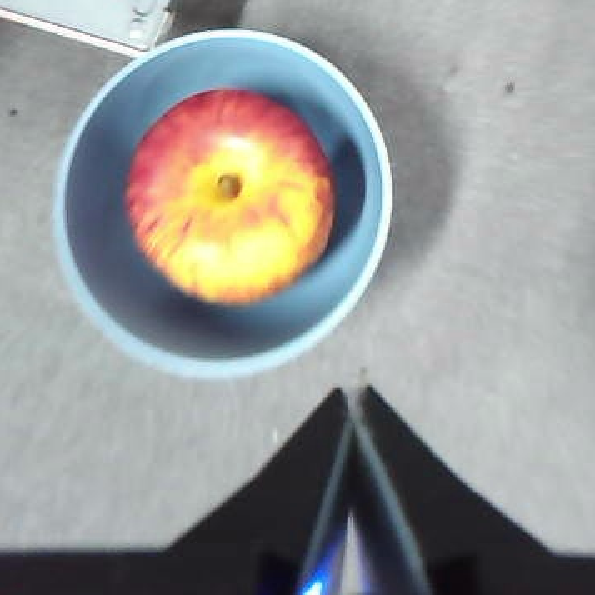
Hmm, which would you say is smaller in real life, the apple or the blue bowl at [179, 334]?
apple
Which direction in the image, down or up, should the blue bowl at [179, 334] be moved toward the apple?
up
